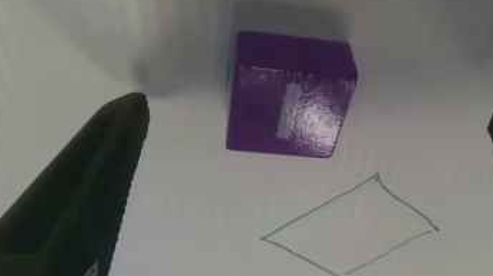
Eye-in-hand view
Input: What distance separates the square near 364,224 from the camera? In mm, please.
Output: 176 mm or so.
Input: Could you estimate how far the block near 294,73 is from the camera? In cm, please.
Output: That's 11.0 cm.
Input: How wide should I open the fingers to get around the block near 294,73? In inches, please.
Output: Maybe 1.2 in.
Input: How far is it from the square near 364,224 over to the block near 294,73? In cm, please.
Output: Around 8.7 cm.
